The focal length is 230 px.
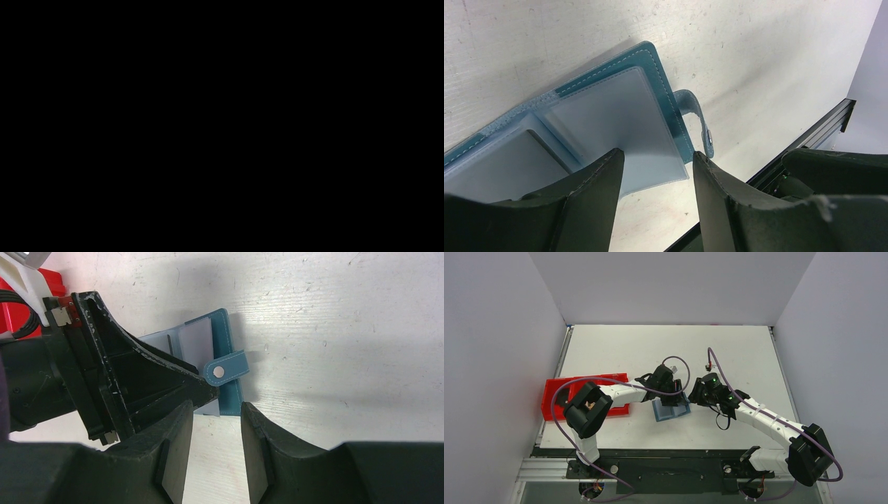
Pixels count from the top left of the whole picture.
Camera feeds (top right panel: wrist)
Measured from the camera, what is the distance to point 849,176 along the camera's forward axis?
123mm

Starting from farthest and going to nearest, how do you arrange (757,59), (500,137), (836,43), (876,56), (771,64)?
(876,56) → (836,43) → (771,64) → (757,59) → (500,137)

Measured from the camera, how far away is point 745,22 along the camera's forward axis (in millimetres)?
202

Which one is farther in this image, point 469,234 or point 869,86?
point 869,86

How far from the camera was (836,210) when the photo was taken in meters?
0.031

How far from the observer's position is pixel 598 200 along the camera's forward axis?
0.311 ft

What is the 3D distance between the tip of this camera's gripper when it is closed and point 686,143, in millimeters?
26

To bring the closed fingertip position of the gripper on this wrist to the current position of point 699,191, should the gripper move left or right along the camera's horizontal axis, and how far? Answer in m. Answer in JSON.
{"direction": "right", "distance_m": 0.023}

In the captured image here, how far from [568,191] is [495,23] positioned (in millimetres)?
85

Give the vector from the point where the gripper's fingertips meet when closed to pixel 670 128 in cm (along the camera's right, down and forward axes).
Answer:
(0.9, -1.7, 0.5)

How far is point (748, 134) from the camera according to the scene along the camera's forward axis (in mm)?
292

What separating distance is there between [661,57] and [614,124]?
2.38 inches

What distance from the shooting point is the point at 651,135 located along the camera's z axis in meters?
0.152

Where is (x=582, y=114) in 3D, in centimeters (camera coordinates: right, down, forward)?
(-4.8, -0.9, 13.2)

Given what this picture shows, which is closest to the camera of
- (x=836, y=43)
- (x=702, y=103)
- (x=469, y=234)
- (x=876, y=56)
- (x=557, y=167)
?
(x=469, y=234)

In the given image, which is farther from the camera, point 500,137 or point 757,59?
point 757,59

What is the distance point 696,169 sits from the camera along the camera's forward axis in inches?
5.01

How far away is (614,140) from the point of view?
5.79 inches

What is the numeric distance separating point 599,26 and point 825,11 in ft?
0.984

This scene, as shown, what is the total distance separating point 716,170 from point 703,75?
11.3 cm

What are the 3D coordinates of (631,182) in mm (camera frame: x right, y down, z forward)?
(-26, 41, 174)

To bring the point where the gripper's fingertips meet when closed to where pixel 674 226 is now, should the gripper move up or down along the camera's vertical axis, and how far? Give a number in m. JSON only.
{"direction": "down", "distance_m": 0.101}

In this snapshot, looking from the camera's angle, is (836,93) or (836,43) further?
(836,93)

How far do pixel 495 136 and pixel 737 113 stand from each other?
0.723ft

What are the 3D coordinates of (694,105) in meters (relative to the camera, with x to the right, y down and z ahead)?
(0.020, -0.016, 0.156)

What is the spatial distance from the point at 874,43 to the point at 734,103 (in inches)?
16.12

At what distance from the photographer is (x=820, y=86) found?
0.376 meters
